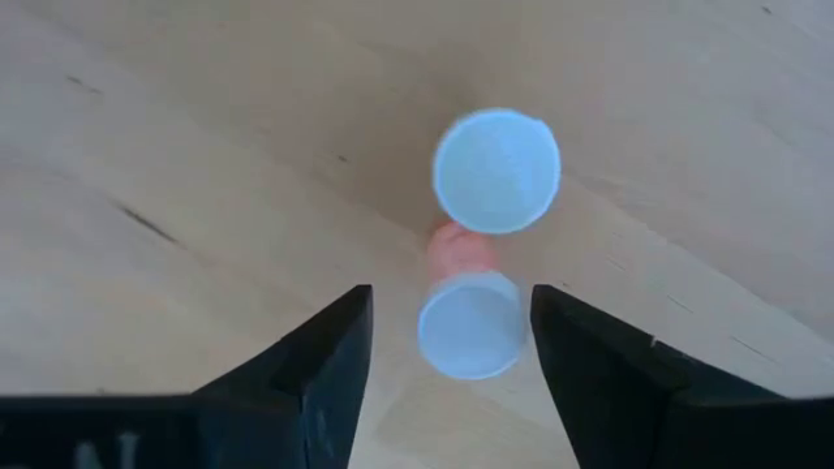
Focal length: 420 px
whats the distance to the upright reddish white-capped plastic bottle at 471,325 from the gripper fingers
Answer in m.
0.015 m
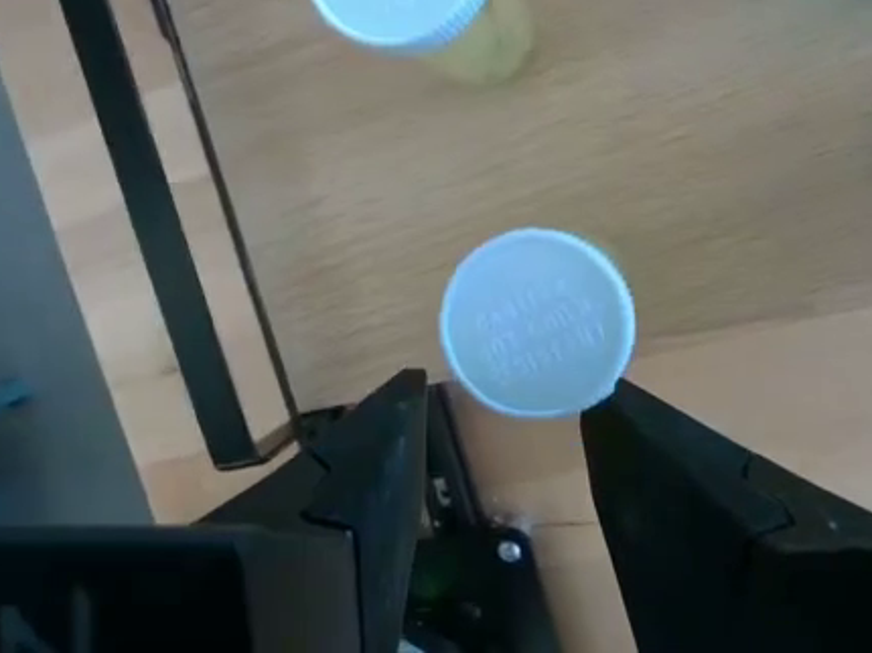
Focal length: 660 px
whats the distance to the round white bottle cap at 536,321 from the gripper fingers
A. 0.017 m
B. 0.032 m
B
